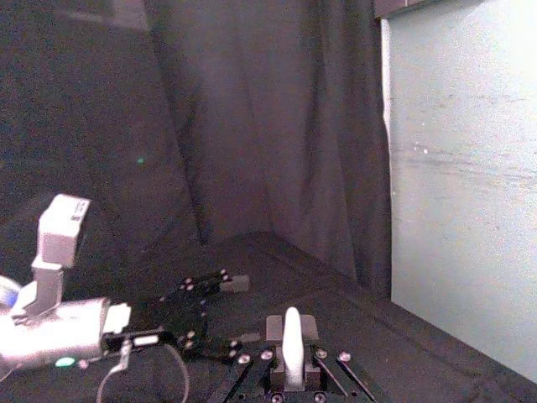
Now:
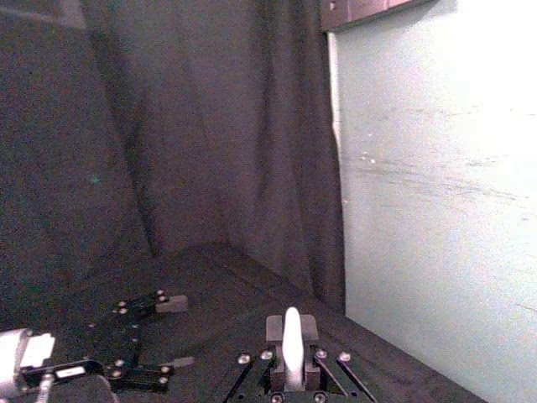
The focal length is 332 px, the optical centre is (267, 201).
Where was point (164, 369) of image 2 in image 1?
[232, 343]
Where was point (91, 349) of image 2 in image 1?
[164, 320]
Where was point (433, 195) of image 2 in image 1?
[491, 186]
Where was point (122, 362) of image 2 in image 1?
[193, 334]
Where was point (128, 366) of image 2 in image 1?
[198, 338]
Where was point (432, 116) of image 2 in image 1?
[494, 103]
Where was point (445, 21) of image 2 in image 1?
out of view
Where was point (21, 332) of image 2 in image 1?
[102, 300]
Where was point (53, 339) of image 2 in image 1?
[129, 309]
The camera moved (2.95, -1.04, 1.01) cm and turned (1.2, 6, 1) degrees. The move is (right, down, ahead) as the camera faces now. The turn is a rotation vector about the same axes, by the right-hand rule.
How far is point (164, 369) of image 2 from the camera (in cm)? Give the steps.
In image 1: (232, 343)
Lens distortion: small
Without the rotation = (232, 343) rotated by (-1.2, -6, -1) degrees = (198, 355)
Disparity in x = 198 − 164 = 34 px
Pixels from centre = 198 − 267 = -69 px
Depth = (focal length × move right − pixels from centre × move ahead) ÷ disparity = (332 × 2.95 − (-69) × 1.01) ÷ 34 = (979.4 − (-69.69)) ÷ 34 = 1049.09 ÷ 34 = 30.9 cm
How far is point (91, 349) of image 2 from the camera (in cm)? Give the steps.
In image 1: (164, 320)
Lens distortion: small
Without the rotation = (164, 320) rotated by (-1.2, -6, -1) degrees = (126, 335)
Disparity in x = 126 − 91 = 35 px
Pixels from centre = 126 − 267 = -141 px
Depth = (focal length × move right − pixels from centre × move ahead) ÷ disparity = (332 × 2.95 − (-141) × 1.01) ÷ 35 = (979.4 − (-142.41)) ÷ 35 = 1121.81 ÷ 35 = 32.1 cm
